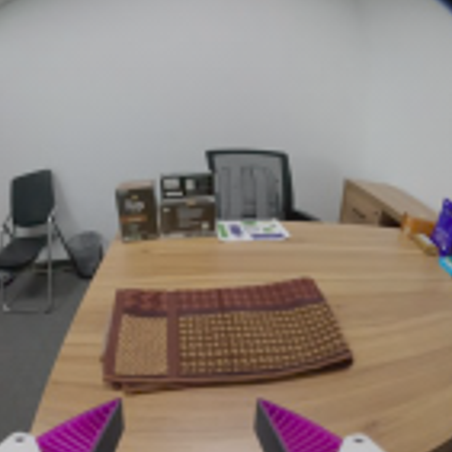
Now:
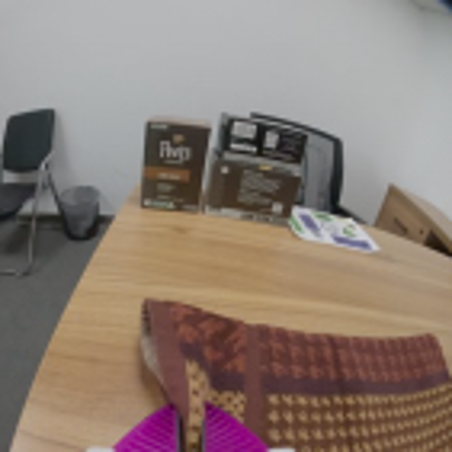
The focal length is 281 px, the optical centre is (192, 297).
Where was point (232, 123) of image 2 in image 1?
[163, 181]
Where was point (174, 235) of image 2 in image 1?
[141, 254]
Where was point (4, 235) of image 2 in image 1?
[25, 282]
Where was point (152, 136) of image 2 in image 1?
[120, 198]
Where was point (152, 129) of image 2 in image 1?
[118, 194]
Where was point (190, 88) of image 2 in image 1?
[159, 134]
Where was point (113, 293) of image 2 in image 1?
[108, 286]
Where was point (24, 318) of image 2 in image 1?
[52, 345]
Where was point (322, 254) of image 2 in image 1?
[236, 248]
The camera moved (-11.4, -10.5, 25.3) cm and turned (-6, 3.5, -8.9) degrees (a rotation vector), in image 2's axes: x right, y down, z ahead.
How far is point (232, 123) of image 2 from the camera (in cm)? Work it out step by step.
Match in image 1: (163, 181)
Lens distortion: too large to triangulate
Depth by eye ≈ 34.4 cm
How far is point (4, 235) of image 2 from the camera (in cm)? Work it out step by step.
Match in image 1: (25, 282)
Lens distortion: too large to triangulate
Depth by eye ≈ 157.9 cm
